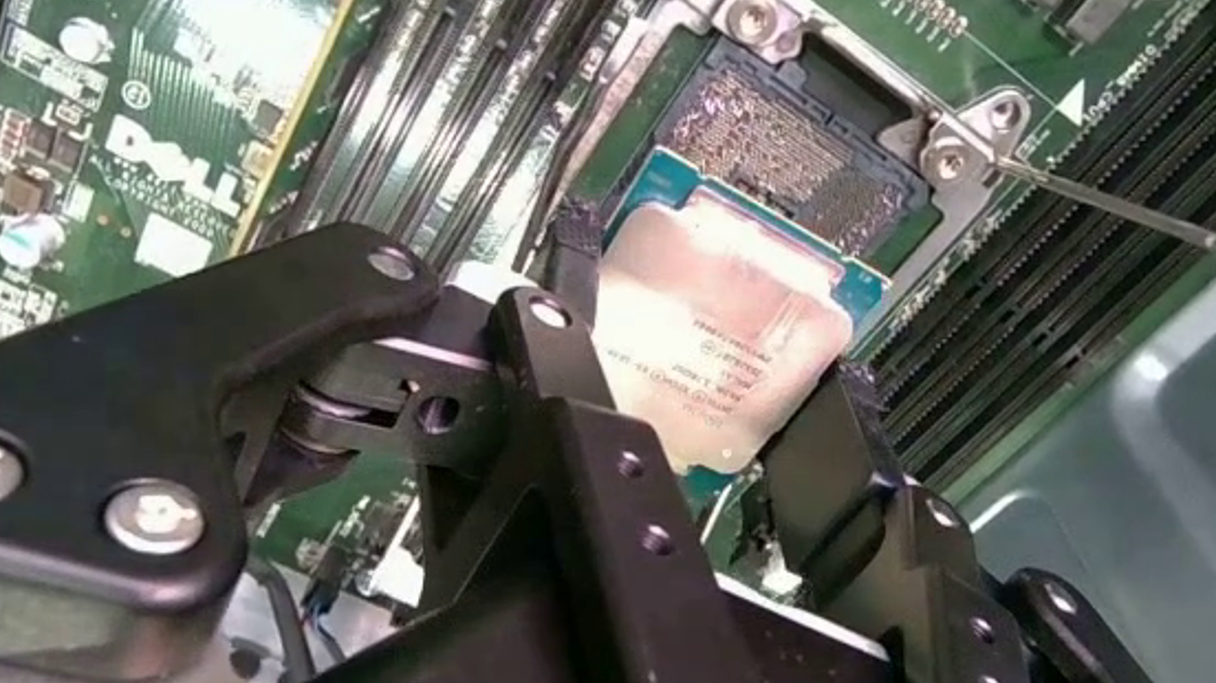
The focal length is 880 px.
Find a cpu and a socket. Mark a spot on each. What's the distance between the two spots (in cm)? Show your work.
Cpu: at (732, 338), depth ≈ 14.3 cm
Socket: at (800, 131), depth ≈ 16.3 cm
Difference in the image plane ≈ 4.3 cm
Depth difference = 16.3 − 14.3 = 2.0 cm
Straight-line distance = √(difference in the image plane² + depth difference²) = √(4.3² + 2.0²) = 4.7 cm
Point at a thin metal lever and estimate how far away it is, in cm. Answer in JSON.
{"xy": [1179, 230], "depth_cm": 12.4}
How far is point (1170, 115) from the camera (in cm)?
16.2
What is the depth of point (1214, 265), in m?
0.181
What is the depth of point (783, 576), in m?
0.209
